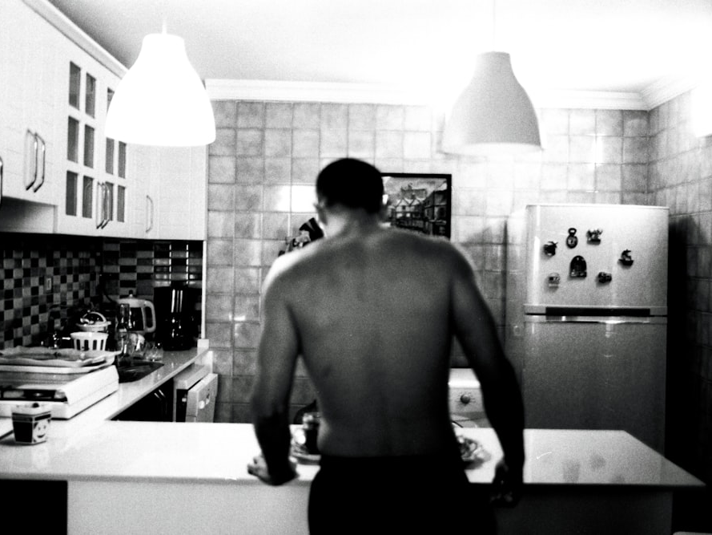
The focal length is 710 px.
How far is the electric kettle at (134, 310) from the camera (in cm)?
404.3
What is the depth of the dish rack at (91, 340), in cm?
315.6
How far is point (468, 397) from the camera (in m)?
3.857
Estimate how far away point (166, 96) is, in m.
1.880
